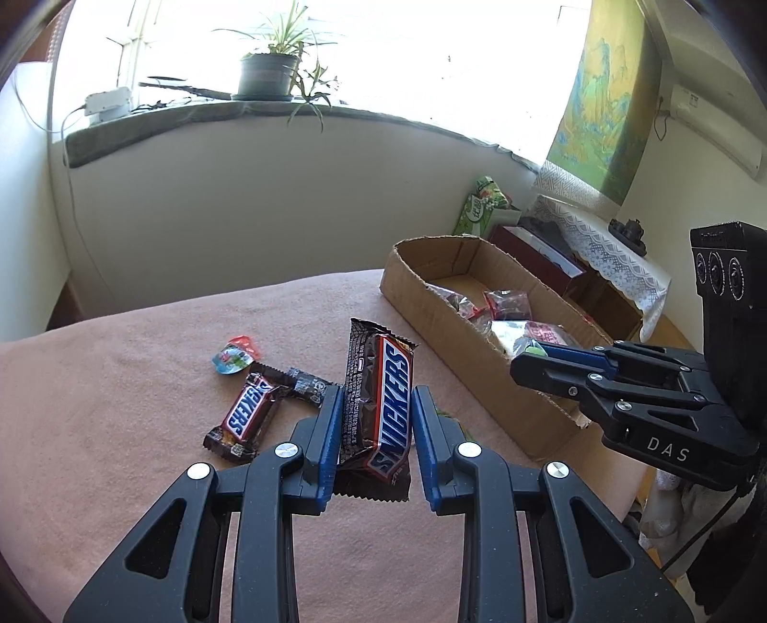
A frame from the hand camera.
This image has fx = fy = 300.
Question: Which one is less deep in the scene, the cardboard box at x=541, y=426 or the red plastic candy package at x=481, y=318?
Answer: The cardboard box

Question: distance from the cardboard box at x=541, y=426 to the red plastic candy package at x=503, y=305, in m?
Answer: 0.161 meters

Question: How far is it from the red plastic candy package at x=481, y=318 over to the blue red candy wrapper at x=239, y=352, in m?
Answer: 0.265 meters

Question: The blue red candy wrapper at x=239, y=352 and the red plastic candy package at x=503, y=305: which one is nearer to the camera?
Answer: The blue red candy wrapper

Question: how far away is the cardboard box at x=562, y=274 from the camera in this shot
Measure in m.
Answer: 0.739 meters

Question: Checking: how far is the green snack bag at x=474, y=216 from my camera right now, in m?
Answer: 0.912 meters

